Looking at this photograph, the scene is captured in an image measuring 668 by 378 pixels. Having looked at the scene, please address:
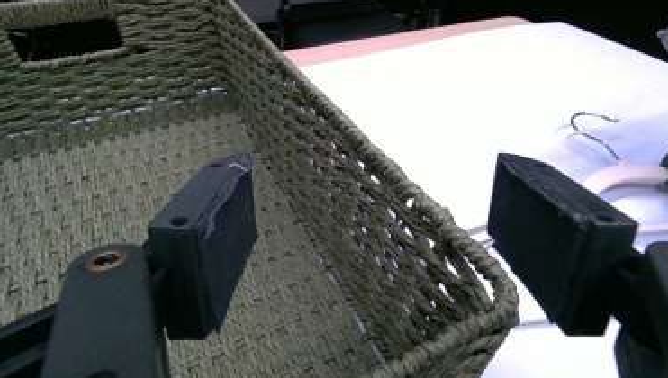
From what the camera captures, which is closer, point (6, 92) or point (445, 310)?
point (445, 310)

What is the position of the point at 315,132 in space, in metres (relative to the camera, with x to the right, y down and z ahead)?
(-0.010, -0.033, 0.223)

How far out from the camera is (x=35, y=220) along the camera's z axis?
0.955 feet

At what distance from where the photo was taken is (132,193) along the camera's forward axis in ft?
1.032

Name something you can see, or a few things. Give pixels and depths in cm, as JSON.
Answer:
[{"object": "green woven basket", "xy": [400, 227], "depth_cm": 16.6}]

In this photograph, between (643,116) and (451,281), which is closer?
(451,281)

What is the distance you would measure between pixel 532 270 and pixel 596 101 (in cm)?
46.4

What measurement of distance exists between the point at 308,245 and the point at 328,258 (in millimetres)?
20

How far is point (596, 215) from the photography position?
0.236 ft

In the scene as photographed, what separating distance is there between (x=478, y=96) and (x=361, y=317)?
0.322m

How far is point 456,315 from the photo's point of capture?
0.144 meters

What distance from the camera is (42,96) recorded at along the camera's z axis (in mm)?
355

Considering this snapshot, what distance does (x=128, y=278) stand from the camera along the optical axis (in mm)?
66

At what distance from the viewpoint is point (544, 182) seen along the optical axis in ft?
0.283

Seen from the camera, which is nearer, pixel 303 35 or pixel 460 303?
pixel 460 303

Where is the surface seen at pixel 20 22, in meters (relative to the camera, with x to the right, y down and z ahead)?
(-0.250, -0.134, 0.316)

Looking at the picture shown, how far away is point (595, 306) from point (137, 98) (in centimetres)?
41.8

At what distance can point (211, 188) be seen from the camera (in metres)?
0.087
